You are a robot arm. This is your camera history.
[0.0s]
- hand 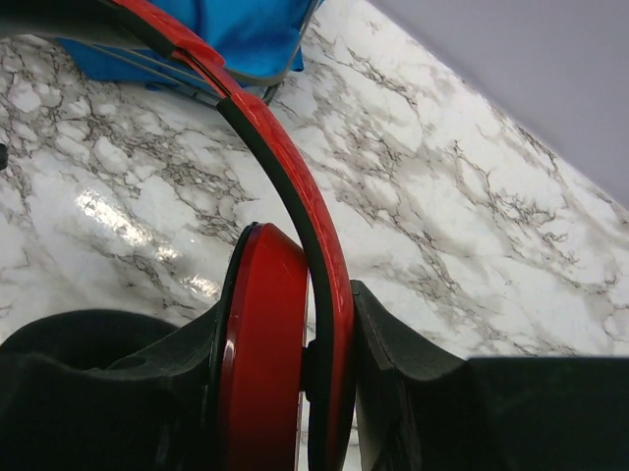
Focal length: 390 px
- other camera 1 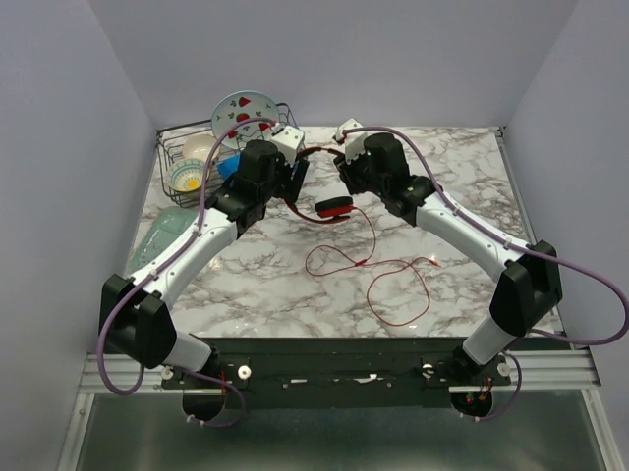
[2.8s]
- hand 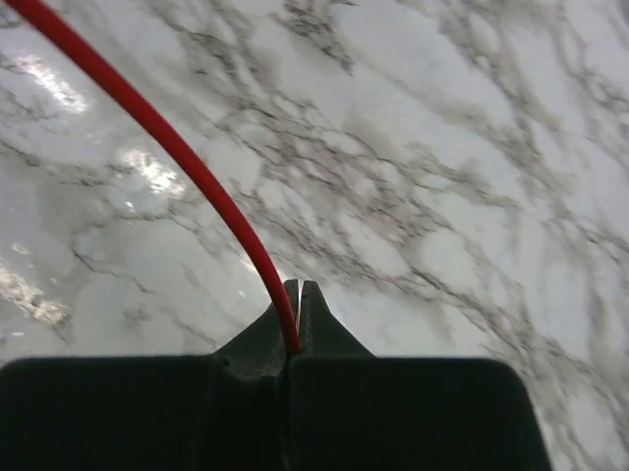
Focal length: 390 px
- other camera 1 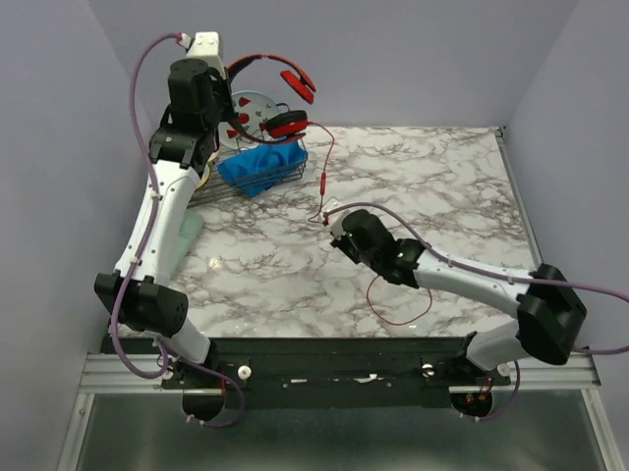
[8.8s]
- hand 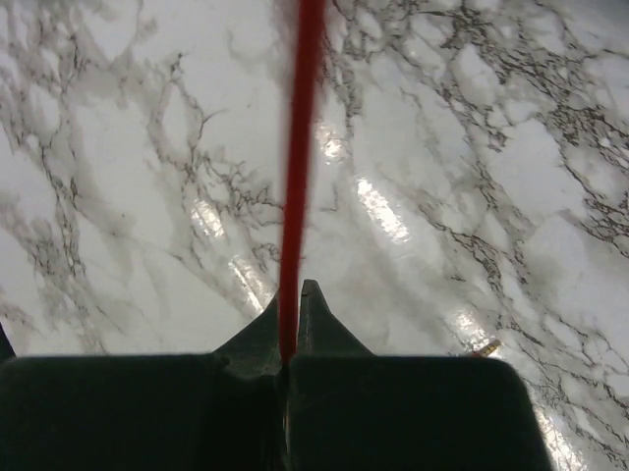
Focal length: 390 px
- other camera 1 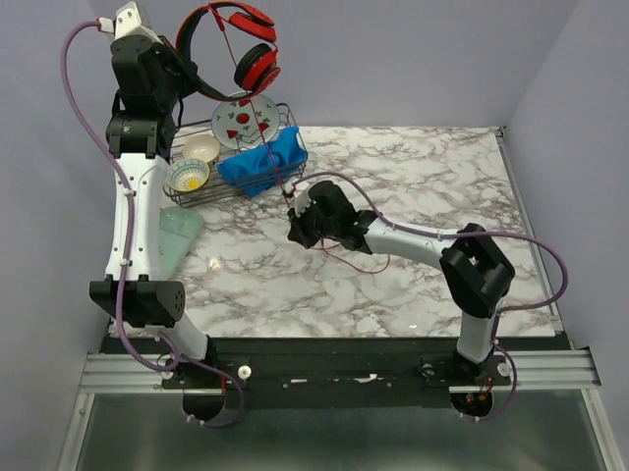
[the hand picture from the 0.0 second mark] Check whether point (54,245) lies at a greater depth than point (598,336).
no
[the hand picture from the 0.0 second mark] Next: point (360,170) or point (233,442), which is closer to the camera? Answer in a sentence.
The nearer one is point (233,442).
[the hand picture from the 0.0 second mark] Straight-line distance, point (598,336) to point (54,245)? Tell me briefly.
Roughly 55.9 centimeters.
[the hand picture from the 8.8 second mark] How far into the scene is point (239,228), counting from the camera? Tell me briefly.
About 25.3 centimeters.
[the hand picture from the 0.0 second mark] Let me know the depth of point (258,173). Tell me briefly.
38.4 centimeters from the camera.
